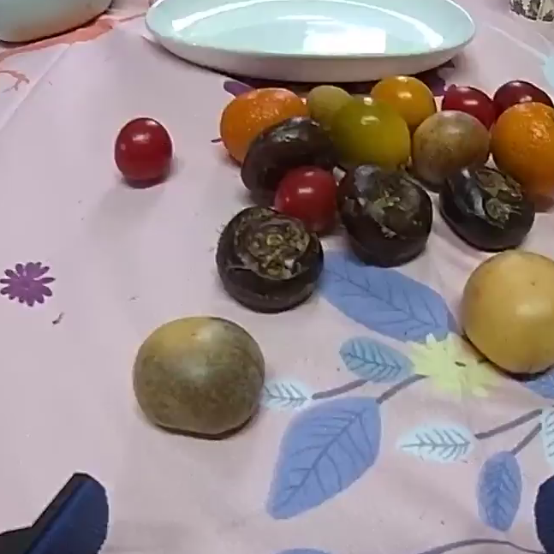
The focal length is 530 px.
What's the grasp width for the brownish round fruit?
1.6 inches

